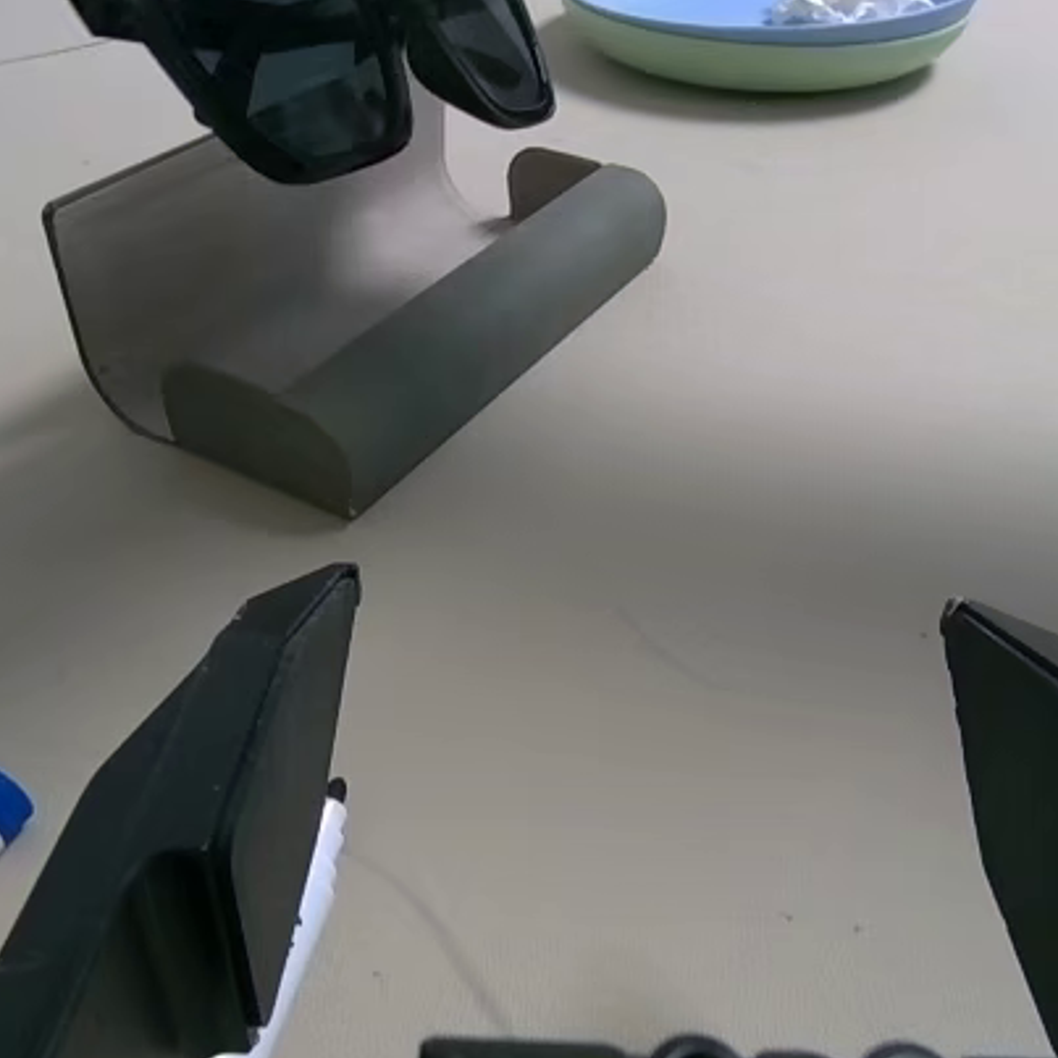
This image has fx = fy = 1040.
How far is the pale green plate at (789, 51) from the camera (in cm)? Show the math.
True size ~ 15.1 cm
Edges: (586, 38), (932, 61)
Size in the image = sqrt((932 - 586)**2 + (61 - 38)**2) = 347 px
Depth = focal length * true size / size in the image = 1040 * 15.1 / 347 = 45.3 cm
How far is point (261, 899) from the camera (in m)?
0.091
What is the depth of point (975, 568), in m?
0.234
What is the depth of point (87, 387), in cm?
28.1
